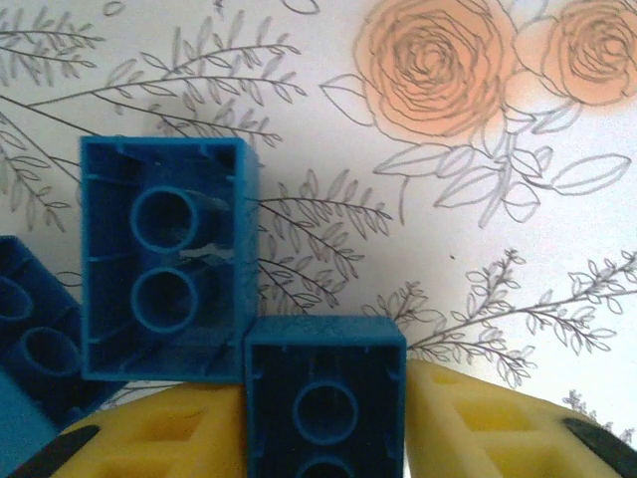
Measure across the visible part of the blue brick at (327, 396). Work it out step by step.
Physical size ≈ 3.2 cm
Edge pixels: (247, 396), (404, 396)
Size in pixels = 404 - 247 = 157 px
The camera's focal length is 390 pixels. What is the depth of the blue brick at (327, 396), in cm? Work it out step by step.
Distance = focal length * physical size / size in pixels = 390 * 3.2 / 157 = 7.9 cm
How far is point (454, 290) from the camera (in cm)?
9.8
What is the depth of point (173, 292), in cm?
8.7
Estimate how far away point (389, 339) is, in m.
0.08
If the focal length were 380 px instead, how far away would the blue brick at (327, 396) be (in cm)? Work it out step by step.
Distance = focal length * physical size / size in pixels = 380 * 3.2 / 157 = 7.7 cm
